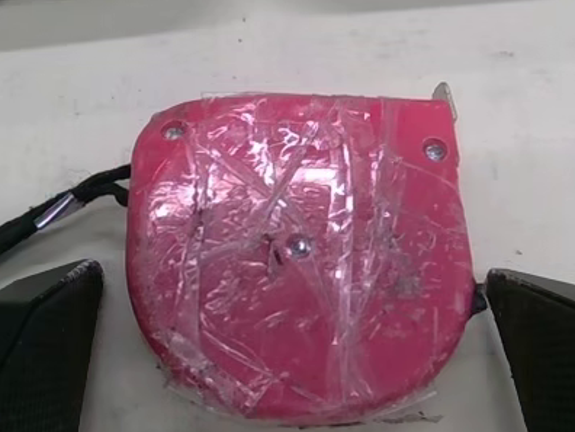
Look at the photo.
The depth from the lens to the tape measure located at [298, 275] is 85 mm.
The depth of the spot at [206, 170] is 90 mm.
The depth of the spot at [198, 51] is 121 mm.
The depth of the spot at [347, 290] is 85 mm.
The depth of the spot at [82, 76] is 116 mm.
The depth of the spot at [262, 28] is 126 mm.
